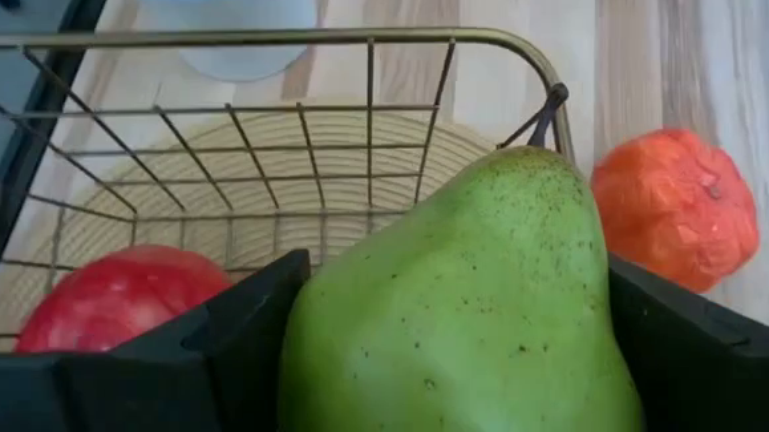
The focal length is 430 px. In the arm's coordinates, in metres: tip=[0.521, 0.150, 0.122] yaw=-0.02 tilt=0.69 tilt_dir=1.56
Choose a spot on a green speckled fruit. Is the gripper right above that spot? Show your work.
Green speckled fruit: at (458, 285)
Where the gripper would land: (435, 268)
Error right in the picture ≈ -0.001 m
Error up in the picture ≈ -0.009 m
Picture right, in the arm's axes = (cos(yaw), sin(yaw)) = (cos(-0.02), sin(-0.02)) = (1.000, -0.020)
Picture up, in the arm's axes = (-sin(yaw), cos(yaw)) = (0.020, 1.000)
Move = error right × picture right + error up × picture up = -0.001 × (1.000, -0.020) + (-0.009) × (0.020, 1.000) = (-0.001, -0.009) m
New position = tip + move = (0.521, 0.150) + (-0.001, -0.009) = (0.520, 0.141) m
Distance to move = √((-0.001)² + (-0.009)²) = 0.009 m
Lined up (within 0.02 m)? 0.009 < 0.02, so yes
